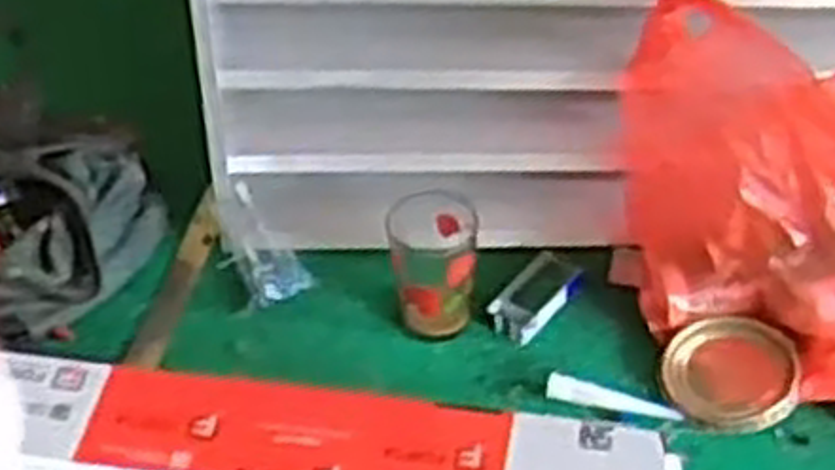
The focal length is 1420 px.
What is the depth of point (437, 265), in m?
1.025
